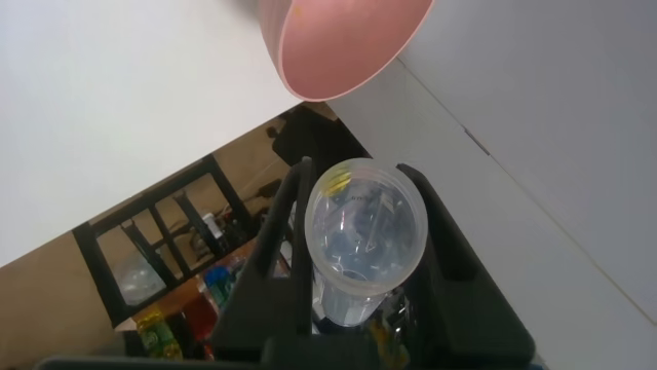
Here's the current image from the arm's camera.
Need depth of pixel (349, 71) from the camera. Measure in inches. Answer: about 12.0 in
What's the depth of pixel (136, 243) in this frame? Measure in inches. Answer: about 32.1 in
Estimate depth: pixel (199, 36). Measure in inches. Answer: about 10.0 in
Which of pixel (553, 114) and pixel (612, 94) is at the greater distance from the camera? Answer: pixel (553, 114)
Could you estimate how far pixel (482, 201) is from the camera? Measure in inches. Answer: about 18.6 in
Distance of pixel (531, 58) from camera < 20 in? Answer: yes
